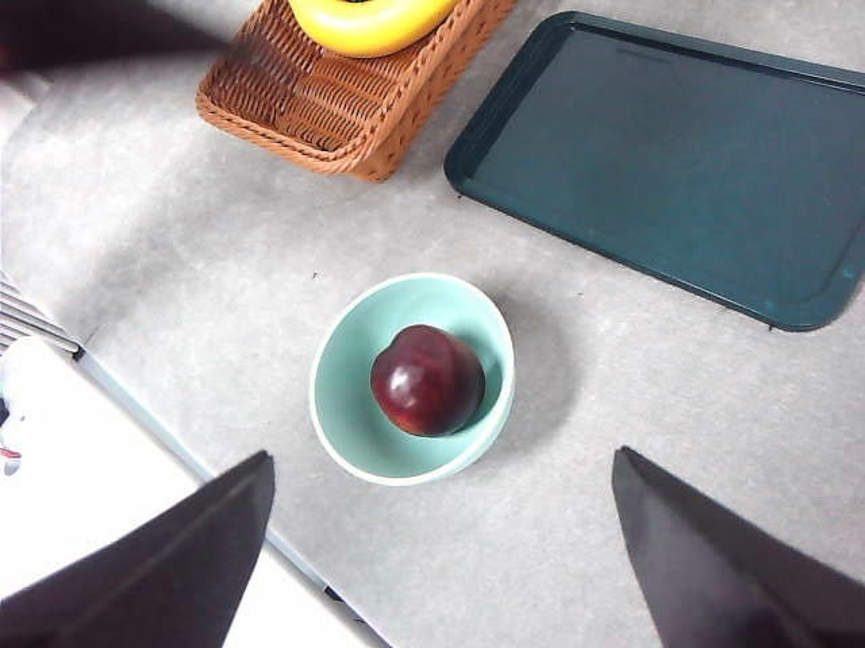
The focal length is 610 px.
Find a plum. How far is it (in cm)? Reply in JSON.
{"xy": [429, 380], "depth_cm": 32.2}
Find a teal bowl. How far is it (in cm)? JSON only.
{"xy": [339, 432], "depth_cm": 34.3}
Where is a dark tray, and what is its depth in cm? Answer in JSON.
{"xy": [676, 162], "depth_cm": 38.1}
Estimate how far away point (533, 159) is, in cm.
42.2
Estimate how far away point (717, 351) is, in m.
0.332
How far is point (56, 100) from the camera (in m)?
0.694
